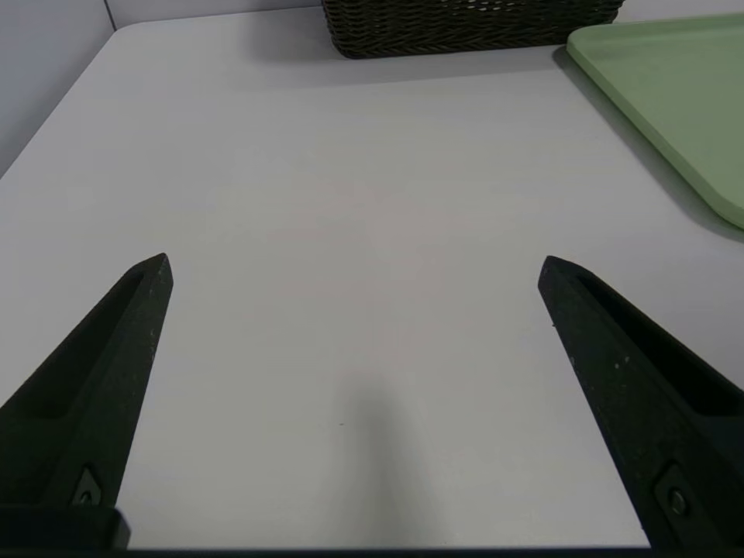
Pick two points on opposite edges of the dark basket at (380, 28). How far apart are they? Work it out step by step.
Physical size ≈ 20.8 cm
Edges: (329, 29), (576, 29)
Size in the image = 576 - 329 = 247 px
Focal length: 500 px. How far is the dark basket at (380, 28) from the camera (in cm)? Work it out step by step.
Distance = focal length × physical size / size in the image = 500 × 20.8 / 247 = 42.1 cm
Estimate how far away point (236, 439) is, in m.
0.195
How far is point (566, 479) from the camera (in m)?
0.173
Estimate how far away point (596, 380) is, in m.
0.097
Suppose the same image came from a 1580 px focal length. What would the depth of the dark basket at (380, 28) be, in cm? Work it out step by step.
Distance = focal length × physical size / size in the image = 1580 × 20.8 / 247 = 133.1 cm
